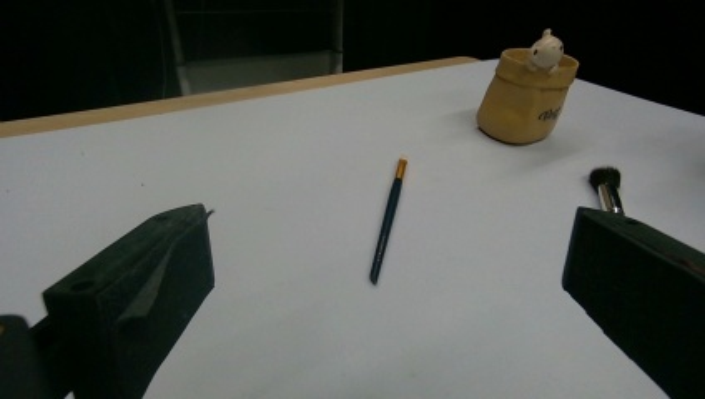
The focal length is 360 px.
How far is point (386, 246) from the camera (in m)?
0.239
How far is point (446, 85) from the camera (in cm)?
51.9
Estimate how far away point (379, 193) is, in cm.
28.9
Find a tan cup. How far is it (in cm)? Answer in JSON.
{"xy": [519, 110], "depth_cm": 34.9}
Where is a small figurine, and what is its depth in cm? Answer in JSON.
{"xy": [547, 49], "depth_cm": 30.9}
